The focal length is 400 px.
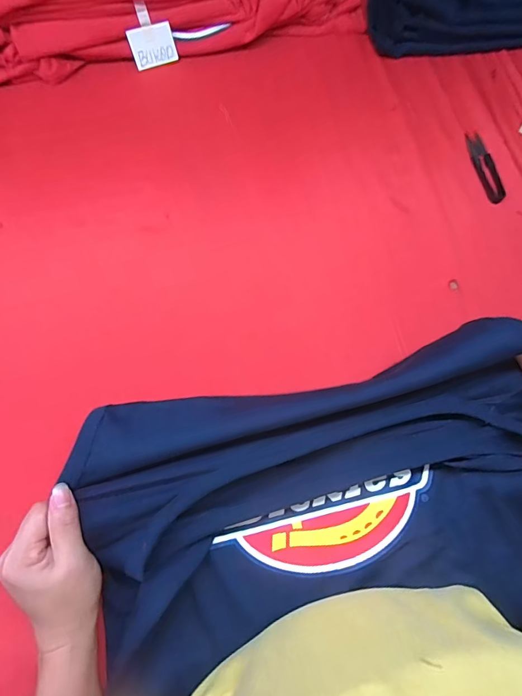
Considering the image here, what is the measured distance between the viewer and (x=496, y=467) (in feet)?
1.197

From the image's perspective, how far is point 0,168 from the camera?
0.477 metres

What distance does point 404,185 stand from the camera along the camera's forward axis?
0.481 m

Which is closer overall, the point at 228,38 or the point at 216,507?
the point at 216,507

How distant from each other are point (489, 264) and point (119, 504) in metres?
0.442

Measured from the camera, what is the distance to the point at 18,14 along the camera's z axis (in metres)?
0.451

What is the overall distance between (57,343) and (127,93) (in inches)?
13.17

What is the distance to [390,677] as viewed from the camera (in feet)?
0.702

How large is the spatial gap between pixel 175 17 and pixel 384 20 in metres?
0.257

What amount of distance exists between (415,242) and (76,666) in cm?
49.8

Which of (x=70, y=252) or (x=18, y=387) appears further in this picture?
(x=70, y=252)

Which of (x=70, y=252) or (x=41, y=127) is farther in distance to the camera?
(x=41, y=127)

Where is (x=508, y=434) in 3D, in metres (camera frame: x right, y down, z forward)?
(0.222, 0.078, 0.363)

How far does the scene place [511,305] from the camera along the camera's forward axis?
0.429 metres

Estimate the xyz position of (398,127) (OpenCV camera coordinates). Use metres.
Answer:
(0.170, -0.275, 0.502)

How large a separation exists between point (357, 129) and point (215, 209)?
0.207 meters

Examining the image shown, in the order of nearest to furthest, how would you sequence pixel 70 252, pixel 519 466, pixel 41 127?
pixel 519 466 → pixel 70 252 → pixel 41 127

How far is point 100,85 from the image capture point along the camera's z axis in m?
0.512

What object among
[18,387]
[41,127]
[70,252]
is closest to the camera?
[18,387]

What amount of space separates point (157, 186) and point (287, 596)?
1.465ft

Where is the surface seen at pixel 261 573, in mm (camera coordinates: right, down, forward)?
(0, 201, 358)

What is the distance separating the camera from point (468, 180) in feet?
1.579

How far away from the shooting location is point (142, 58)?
20.07 inches
